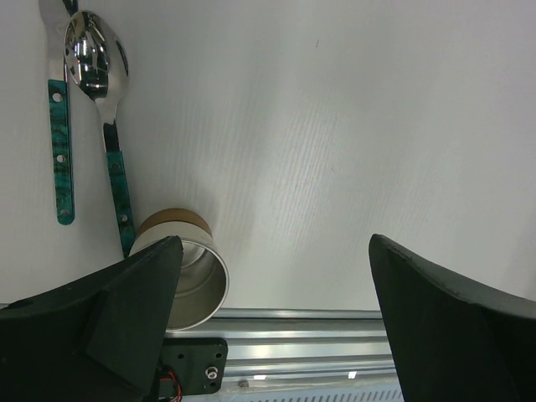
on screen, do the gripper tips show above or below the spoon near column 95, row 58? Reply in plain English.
In the image, the gripper tips are below the spoon near column 95, row 58.
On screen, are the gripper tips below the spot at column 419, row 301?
No.
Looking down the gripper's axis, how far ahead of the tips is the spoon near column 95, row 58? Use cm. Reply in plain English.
For the fingertips to be even with the spoon near column 95, row 58, the arm must advance 13.7 cm.
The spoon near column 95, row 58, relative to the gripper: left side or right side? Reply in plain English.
Horizontally, the spoon near column 95, row 58 is offset from the gripper to the left.
